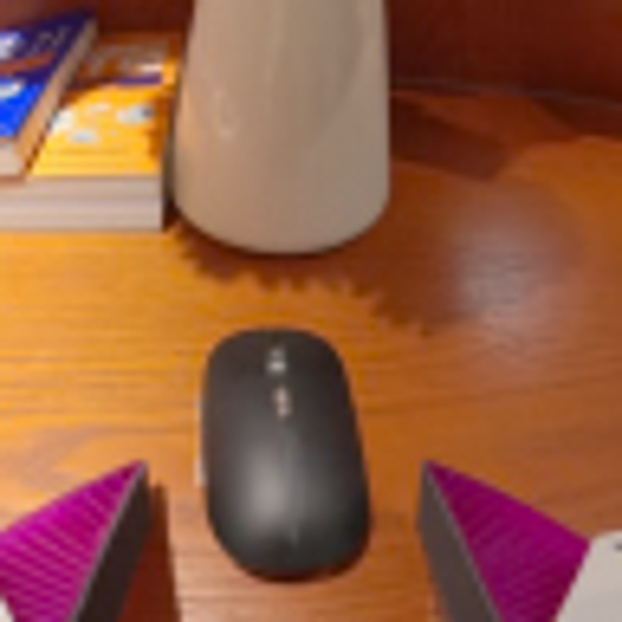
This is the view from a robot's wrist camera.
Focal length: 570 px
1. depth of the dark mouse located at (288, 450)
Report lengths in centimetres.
Approximately 19.1 cm.
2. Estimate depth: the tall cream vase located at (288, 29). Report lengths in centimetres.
About 23.3 cm.
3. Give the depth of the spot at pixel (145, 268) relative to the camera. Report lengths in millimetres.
It's 288 mm away.
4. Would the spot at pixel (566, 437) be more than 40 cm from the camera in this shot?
No
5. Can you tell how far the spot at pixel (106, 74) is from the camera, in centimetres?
Close to 35.8 cm.
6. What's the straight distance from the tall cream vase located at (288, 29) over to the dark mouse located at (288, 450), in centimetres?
Close to 17.9 cm.
